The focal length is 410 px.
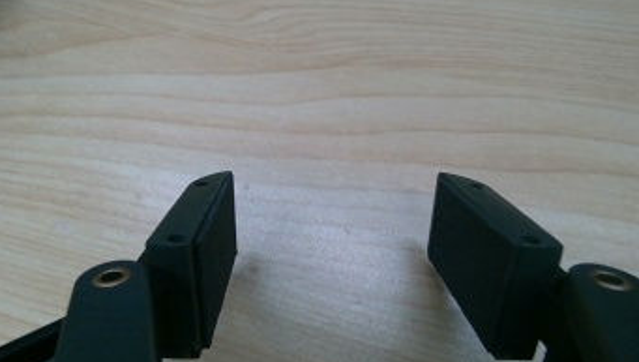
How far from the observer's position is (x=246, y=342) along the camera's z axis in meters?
0.10

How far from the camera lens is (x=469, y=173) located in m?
0.13

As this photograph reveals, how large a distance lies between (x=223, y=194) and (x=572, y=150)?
4.34 inches

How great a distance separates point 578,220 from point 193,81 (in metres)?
0.13

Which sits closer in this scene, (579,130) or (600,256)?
(600,256)

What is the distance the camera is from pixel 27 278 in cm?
10.7

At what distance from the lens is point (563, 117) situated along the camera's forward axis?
13.9 cm

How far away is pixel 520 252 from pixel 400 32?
0.387 feet

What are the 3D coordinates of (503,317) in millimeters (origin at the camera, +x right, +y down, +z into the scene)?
(32, 24, 71)

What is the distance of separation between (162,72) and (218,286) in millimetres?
103

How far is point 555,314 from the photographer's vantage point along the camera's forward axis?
6.8cm

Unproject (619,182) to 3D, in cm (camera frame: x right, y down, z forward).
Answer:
(9.0, 0.1, 12.5)

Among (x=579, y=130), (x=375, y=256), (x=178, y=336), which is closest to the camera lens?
(x=178, y=336)

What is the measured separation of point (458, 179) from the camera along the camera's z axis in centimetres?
9.2

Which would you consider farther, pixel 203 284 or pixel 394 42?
pixel 394 42

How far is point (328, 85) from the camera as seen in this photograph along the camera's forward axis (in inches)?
5.81

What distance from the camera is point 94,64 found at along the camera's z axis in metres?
0.15

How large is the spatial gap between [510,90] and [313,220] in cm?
8.5

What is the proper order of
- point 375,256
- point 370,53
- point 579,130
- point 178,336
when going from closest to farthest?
point 178,336 < point 375,256 < point 579,130 < point 370,53

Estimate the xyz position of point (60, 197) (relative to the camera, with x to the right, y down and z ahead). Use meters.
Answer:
(-0.080, 0.005, 0.122)

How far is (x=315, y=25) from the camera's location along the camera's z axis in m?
0.17

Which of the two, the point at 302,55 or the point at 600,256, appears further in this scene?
the point at 302,55
